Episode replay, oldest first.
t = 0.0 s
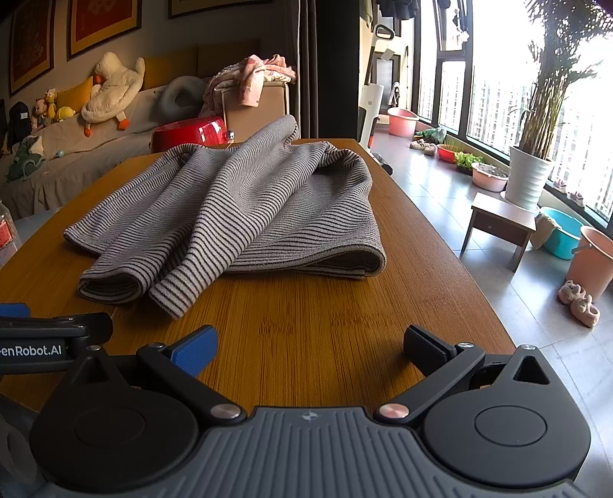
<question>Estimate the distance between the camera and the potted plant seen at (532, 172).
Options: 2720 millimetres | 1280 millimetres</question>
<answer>1280 millimetres</answer>
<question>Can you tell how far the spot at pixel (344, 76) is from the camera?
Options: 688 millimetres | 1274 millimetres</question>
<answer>1274 millimetres</answer>
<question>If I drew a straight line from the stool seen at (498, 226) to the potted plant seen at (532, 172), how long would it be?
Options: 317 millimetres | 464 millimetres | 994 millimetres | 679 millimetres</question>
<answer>679 millimetres</answer>
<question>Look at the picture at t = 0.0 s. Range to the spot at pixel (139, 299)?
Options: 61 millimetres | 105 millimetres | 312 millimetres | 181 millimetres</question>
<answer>181 millimetres</answer>
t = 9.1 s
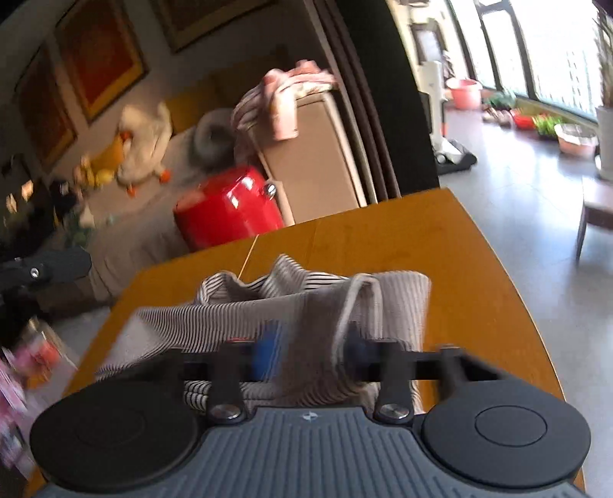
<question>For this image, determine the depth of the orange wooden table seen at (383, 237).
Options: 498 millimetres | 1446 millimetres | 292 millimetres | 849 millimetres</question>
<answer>292 millimetres</answer>
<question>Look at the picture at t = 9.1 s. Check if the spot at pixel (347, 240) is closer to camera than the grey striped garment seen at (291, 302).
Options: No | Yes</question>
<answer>No</answer>
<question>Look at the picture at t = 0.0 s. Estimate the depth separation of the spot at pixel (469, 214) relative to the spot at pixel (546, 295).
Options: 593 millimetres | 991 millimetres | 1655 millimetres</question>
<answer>593 millimetres</answer>
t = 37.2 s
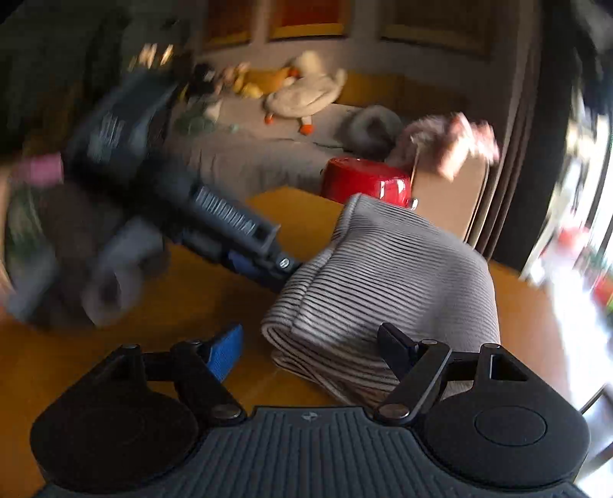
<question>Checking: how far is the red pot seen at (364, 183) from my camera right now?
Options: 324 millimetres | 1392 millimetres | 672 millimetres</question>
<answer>672 millimetres</answer>
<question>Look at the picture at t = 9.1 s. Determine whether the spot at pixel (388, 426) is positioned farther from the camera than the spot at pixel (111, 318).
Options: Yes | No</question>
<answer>No</answer>
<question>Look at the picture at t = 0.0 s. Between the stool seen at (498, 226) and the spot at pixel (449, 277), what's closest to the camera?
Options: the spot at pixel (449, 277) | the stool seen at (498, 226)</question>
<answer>the spot at pixel (449, 277)</answer>
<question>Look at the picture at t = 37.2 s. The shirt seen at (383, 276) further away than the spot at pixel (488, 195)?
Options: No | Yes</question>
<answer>No</answer>
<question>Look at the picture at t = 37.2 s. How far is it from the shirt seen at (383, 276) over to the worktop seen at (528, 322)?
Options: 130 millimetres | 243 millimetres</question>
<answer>243 millimetres</answer>
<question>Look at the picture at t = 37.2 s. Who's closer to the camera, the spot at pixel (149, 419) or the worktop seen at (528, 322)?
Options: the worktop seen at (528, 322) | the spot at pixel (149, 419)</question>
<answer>the spot at pixel (149, 419)</answer>
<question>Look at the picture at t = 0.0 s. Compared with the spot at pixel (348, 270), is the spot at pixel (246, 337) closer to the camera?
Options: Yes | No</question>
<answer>Yes</answer>
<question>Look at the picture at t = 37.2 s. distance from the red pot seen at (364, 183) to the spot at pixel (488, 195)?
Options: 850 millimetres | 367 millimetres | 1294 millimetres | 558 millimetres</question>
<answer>558 millimetres</answer>
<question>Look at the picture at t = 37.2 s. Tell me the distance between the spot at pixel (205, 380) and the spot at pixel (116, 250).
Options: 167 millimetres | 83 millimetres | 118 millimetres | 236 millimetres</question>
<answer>118 millimetres</answer>
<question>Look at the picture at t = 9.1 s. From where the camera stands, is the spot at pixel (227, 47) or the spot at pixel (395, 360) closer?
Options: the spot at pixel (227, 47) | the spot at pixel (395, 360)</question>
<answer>the spot at pixel (395, 360)</answer>
